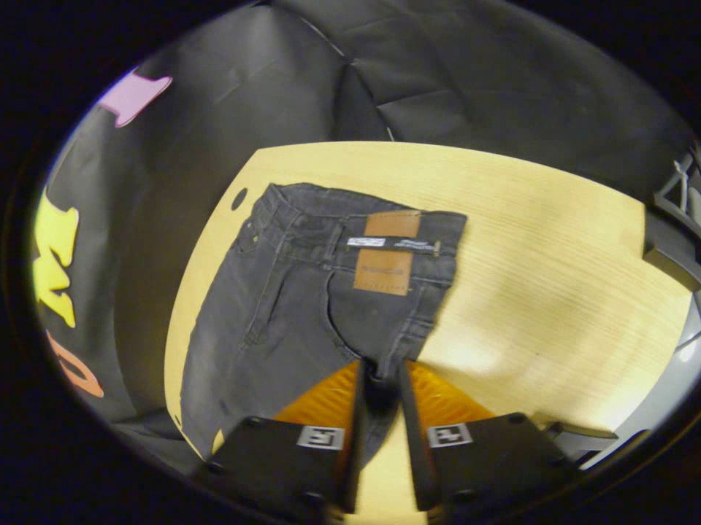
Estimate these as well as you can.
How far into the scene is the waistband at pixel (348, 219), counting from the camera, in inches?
Its depth is about 8.2in.
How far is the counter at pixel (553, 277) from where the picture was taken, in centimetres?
Roughly 10.1cm from the viewpoint.
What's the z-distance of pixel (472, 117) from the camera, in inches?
About 21.4in.
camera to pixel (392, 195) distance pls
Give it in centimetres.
The depth is 19.7cm.
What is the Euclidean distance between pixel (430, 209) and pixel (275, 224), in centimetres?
Just about 18.7cm.
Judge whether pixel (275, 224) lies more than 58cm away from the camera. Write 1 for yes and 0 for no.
0
